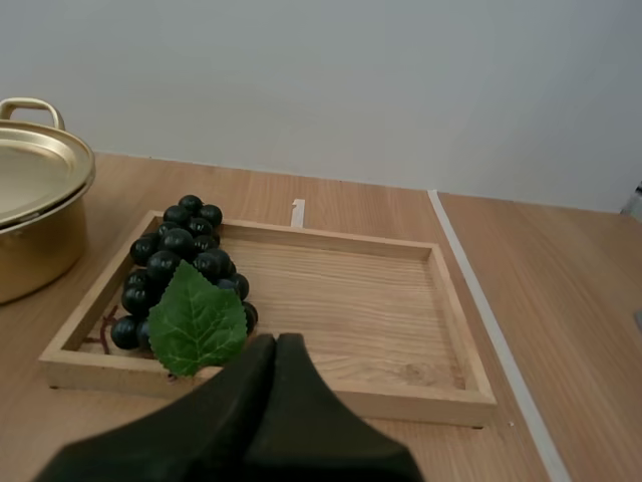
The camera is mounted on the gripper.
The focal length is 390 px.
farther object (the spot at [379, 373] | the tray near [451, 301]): The tray near [451, 301]
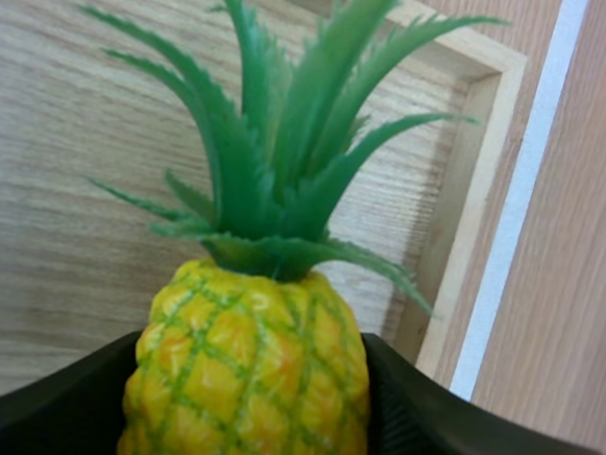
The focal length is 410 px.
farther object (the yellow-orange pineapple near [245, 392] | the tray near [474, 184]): The tray
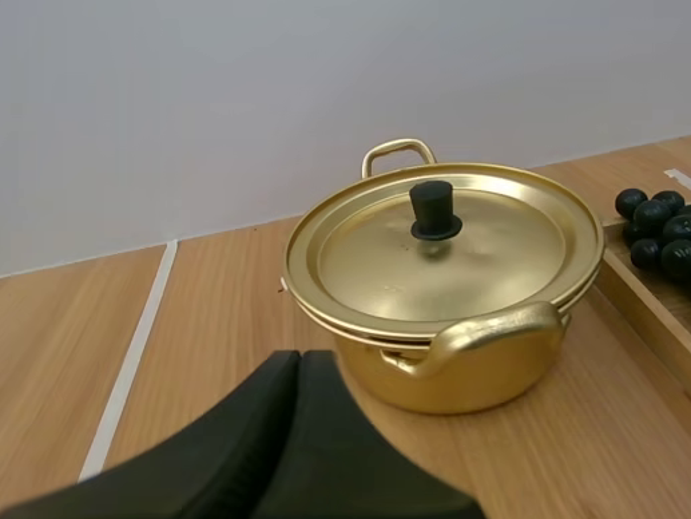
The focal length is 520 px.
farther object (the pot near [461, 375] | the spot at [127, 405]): The spot at [127, 405]
